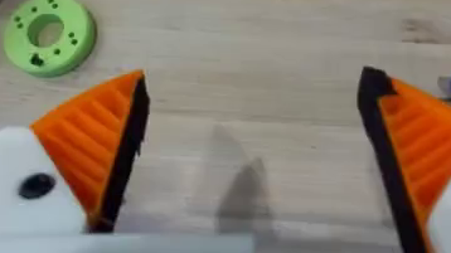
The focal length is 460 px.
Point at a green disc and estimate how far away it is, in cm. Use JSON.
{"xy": [45, 58], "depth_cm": 45.6}
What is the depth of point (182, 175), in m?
0.428
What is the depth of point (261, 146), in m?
0.434
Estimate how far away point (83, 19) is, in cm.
46.9
